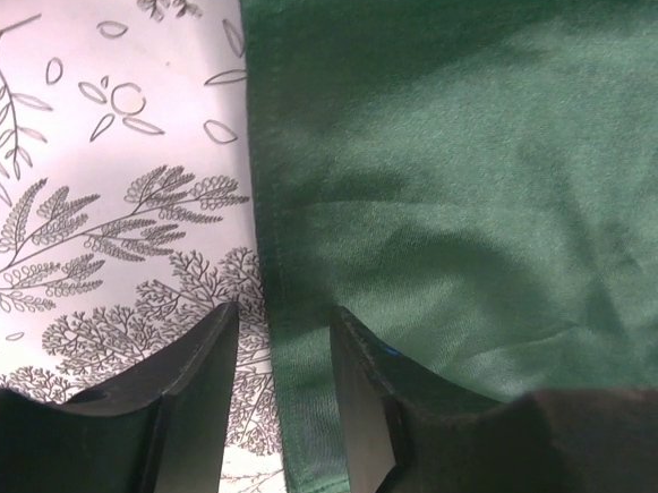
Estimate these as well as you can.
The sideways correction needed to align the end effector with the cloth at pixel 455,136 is 4.9 cm to the right.
